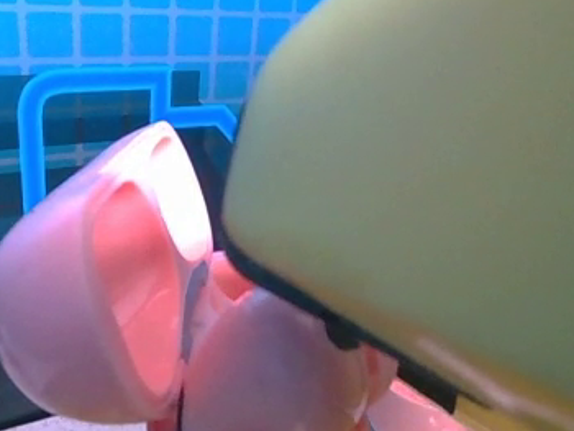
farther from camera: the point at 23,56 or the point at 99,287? the point at 23,56
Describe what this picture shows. A close-up shows glossy pink rounded plastic pieces with hollow recesses beside a large pale yellow-green object, with a bright blue bent outline on a dark area and a blue grid pattern behind them.
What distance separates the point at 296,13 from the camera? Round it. about 55 centimetres
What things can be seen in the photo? Glossy pink plastic pieces, a large yellow-green object, a bright blue bent outline, a dark area and a blue grid-patterned surface.
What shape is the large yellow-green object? It is a block-like shape with rounded corners.
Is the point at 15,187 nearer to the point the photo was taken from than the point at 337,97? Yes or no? no
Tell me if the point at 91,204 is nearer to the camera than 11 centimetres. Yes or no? yes
